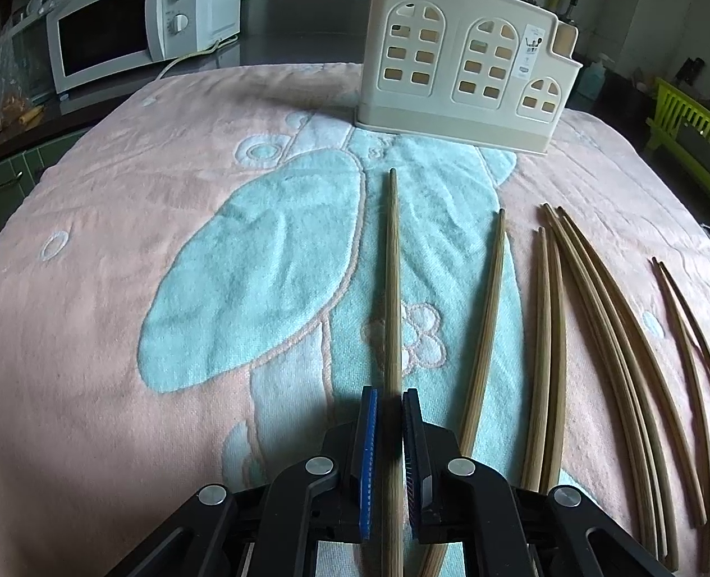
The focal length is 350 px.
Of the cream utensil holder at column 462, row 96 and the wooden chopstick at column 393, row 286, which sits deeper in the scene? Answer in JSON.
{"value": "cream utensil holder"}
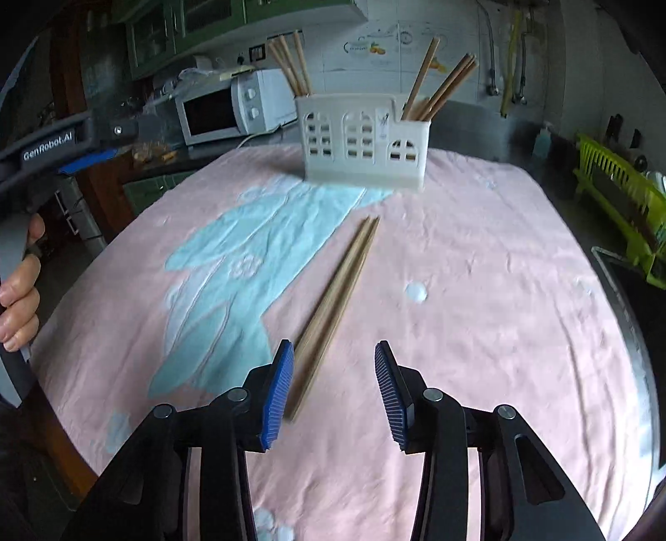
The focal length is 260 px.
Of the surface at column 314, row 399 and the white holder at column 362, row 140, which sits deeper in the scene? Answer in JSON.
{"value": "white holder at column 362, row 140"}
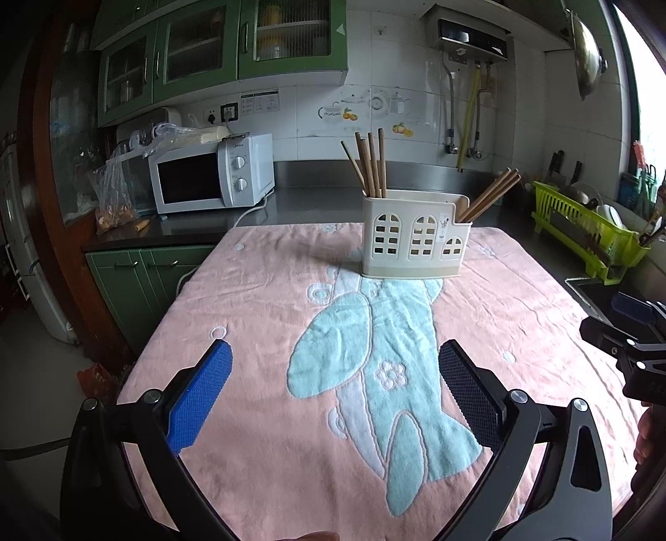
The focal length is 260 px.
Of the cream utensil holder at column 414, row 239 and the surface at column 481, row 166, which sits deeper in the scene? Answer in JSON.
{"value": "surface at column 481, row 166"}
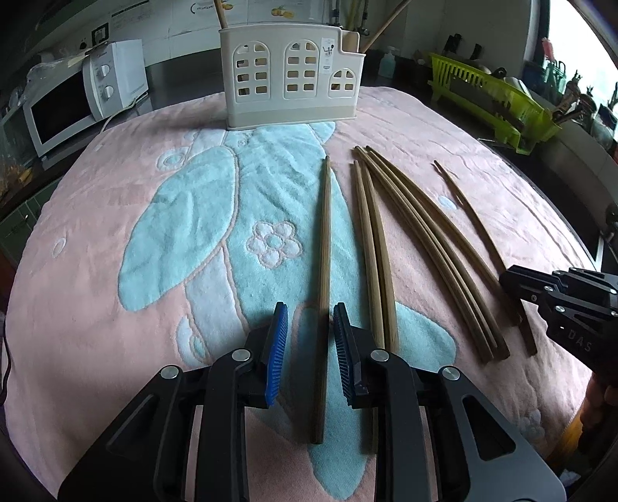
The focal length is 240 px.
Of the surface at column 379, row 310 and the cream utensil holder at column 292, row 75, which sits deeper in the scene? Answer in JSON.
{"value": "cream utensil holder at column 292, row 75"}
